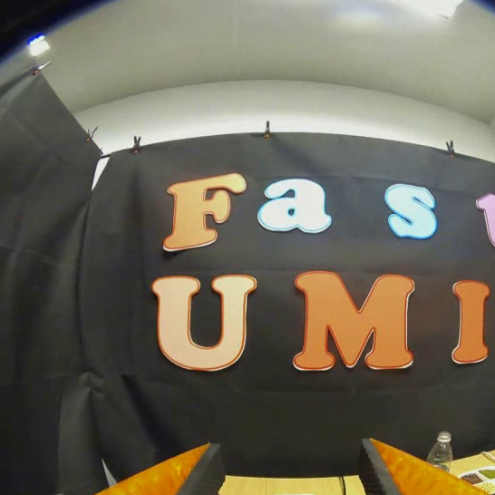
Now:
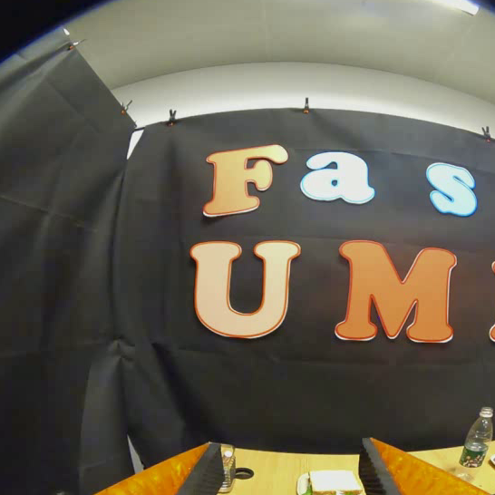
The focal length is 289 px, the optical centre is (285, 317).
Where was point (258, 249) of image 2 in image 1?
[216, 284]
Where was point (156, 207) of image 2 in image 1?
[119, 240]
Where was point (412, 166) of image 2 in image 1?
[371, 189]
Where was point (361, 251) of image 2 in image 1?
[316, 283]
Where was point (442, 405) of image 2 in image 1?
[404, 428]
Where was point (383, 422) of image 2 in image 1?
[344, 446]
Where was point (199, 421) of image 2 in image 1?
[169, 447]
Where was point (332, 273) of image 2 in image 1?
[288, 305]
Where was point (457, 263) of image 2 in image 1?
[415, 288]
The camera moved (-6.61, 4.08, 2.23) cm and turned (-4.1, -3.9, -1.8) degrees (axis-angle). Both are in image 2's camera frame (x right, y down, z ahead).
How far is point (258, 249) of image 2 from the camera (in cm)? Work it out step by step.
Match in image 1: (216, 284)
Lens distortion: too large to triangulate
Depth ≈ 80.7 cm
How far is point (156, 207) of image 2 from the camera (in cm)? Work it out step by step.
Match in image 1: (119, 240)
Lens distortion: too large to triangulate
Depth ≈ 82.3 cm
